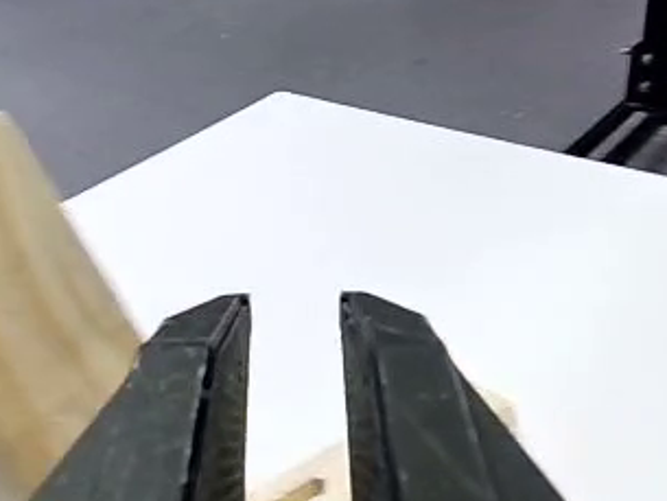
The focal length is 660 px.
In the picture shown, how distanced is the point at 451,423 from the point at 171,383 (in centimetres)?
3.0

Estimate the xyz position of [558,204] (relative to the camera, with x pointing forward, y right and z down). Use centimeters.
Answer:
(45.6, 15.1, -3.0)

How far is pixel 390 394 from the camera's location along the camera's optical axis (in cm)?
7.0

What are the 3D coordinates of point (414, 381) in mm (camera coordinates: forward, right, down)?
(72, 9, 14)

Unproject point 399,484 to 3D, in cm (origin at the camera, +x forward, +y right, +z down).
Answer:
(6.1, 0.6, 2.2)

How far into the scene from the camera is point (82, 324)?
13.1 centimetres

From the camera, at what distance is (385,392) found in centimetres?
7.1

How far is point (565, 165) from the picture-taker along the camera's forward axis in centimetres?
49.1

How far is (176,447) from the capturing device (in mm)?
62

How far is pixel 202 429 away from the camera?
6.5cm

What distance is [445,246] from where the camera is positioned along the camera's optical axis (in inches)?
17.46

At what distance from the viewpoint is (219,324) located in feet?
0.28

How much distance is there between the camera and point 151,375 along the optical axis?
0.07m
